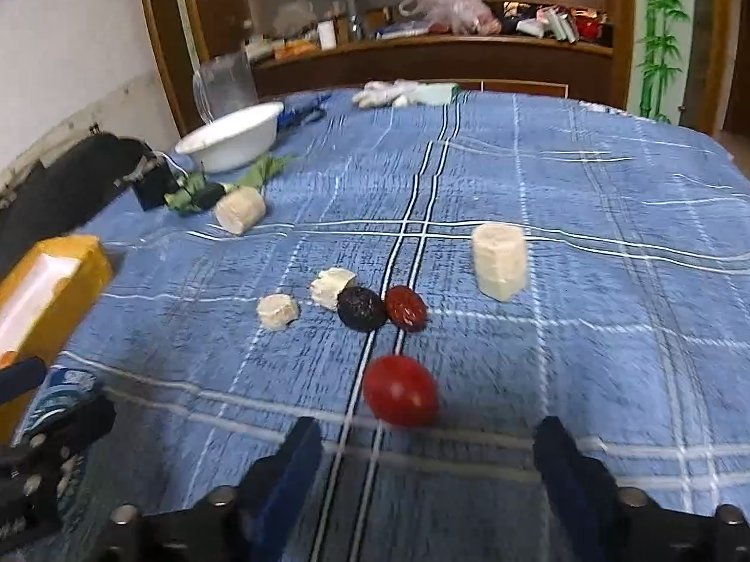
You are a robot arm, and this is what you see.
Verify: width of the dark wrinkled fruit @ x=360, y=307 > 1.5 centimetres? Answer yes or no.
yes
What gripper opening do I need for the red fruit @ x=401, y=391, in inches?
My estimate is 1.1 inches.
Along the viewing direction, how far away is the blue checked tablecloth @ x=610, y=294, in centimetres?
Close to 18.1 centimetres.
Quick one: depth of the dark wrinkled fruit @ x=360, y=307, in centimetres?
Depth: 17.0 centimetres.
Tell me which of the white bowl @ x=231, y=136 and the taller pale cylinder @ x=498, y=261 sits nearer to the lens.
The closer one is the taller pale cylinder.
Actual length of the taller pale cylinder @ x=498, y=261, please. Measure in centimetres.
Approximately 4.0 centimetres.
